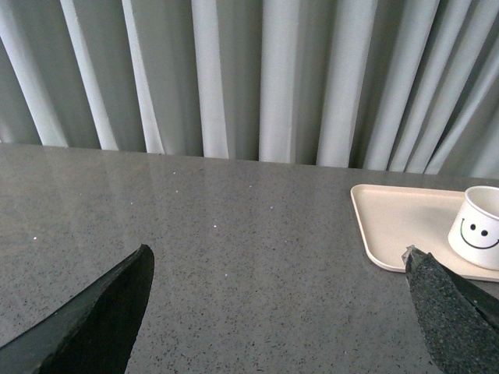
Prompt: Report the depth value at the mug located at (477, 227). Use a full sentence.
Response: Along the camera's viewing axis, the mug located at (477, 227) is 0.407m out.

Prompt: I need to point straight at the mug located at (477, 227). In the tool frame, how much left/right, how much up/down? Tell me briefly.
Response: You'd move 0.293m right and 0.175m down.

